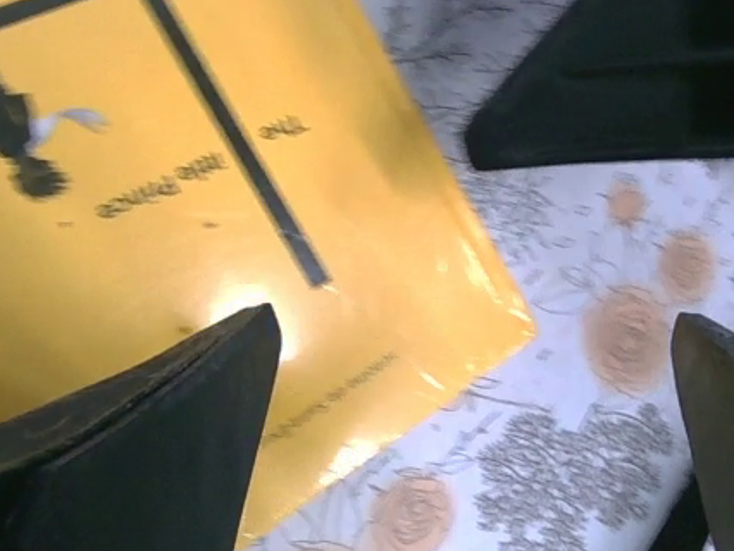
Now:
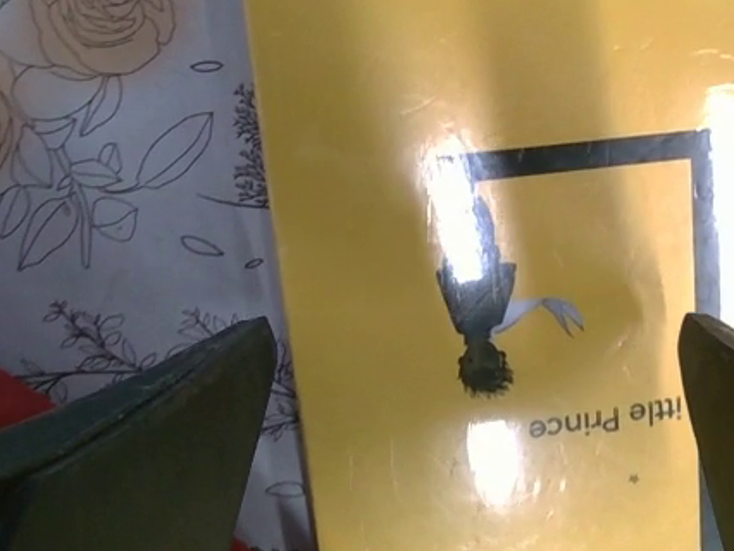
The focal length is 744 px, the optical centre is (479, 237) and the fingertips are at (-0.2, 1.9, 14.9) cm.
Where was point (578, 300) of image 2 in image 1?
[94, 105]
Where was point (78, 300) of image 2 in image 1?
out of view
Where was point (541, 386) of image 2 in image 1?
[94, 177]
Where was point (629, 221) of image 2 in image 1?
[108, 39]
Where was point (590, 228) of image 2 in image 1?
[76, 52]
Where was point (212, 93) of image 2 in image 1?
out of view
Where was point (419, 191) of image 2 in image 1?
out of view
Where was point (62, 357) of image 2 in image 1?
out of view
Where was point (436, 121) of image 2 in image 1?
out of view
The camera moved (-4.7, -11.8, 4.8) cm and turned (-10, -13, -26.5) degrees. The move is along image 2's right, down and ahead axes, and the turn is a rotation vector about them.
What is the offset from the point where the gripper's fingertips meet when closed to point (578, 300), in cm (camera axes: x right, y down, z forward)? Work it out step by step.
Same point in image 1: (94, 105)
Lens distortion: small
Without the rotation = (94, 105) rotated by (10, 13, 26.5) degrees = (390, -137)
Shift in y = -137 - 300 = -437 px
Pixels from centre = -137 - 237 = -374 px
Depth = (focal length * move down - pixels from centre * move ahead) / shift = (744 * (-11.8) - (-374) * 4.8) / (-437) = (-8779.2 - (-1795.2)) / (-437) = -6984 / (-437) = 16.0 cm
Right of the camera = (x - centre x) * depth / focal length = (578 - 479) * 16.0 / 744 = 2.1 cm
Down from the camera = (y - centre y) * depth / focal length = (300 - 237) * 16.0 / 744 = 1.4 cm
From the fingertips = (right, down, depth) - fingertips = (2.1, 1.4, 16.0) - (-0.2, 1.9, 14.9) = (2.3, -0.5, 1.1) cm
Between the fingers? maybe
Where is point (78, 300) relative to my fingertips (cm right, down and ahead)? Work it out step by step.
Same point in image 1: out of view, so can't triangulate
Depth by eye ≈ 15.3 cm
Right of the camera = (x - centre x) * depth / focal length = (78 - 479) * 15.3 / 744 = -8.2 cm
Down from the camera = (y - centre y) * depth / focal length = (300 - 237) * 15.3 / 744 = 1.3 cm
From the fingertips = (right, down, depth) - fingertips = (-8.2, 1.3, 15.3) - (-0.2, 1.9, 14.9) = (-8.0, -0.6, 0.4) cm
Between the fingers? no
